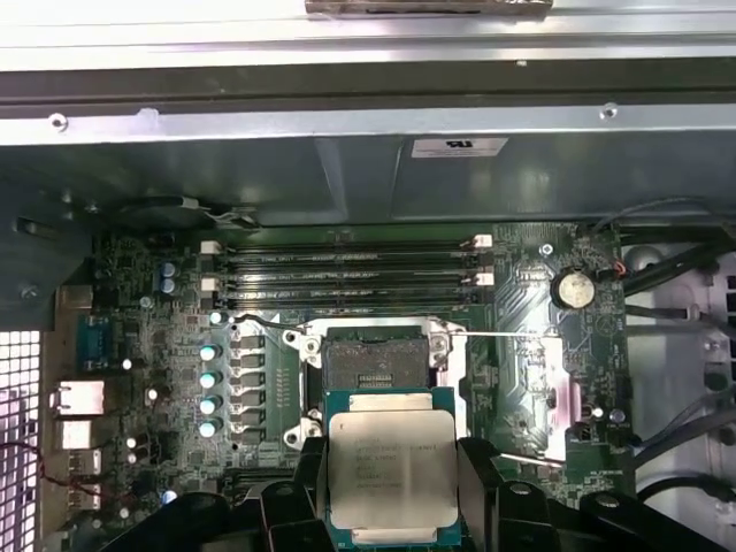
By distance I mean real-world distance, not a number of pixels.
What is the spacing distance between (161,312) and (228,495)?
0.107 m

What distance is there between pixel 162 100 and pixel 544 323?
22.0 centimetres

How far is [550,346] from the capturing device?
0.212 metres

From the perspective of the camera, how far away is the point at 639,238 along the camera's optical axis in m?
0.275

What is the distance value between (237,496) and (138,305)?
0.120 metres

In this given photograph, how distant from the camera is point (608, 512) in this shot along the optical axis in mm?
102

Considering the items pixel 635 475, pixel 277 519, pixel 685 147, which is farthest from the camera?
pixel 635 475

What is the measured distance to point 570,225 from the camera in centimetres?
26.2

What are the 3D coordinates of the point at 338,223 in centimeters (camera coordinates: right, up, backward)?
(-1.5, 3.3, -26.0)

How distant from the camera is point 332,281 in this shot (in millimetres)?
258

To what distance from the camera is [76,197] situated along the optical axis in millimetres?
192

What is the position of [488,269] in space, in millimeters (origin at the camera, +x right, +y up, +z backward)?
(67, 6, -247)

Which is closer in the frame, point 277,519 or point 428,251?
point 277,519

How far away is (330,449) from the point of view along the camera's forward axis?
15.4 centimetres

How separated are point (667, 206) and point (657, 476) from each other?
0.509ft

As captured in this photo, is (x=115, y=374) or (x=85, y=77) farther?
(x=115, y=374)

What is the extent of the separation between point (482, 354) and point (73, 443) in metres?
0.217

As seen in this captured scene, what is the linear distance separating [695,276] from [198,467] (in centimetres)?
31.4

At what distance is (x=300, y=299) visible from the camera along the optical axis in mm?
258

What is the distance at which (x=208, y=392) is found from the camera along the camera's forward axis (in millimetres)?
255

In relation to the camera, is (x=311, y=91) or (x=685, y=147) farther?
(x=685, y=147)

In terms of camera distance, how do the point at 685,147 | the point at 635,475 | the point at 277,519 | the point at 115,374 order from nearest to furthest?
the point at 277,519, the point at 685,147, the point at 115,374, the point at 635,475

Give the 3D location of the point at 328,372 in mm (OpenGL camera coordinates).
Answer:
(-20, -50, -250)
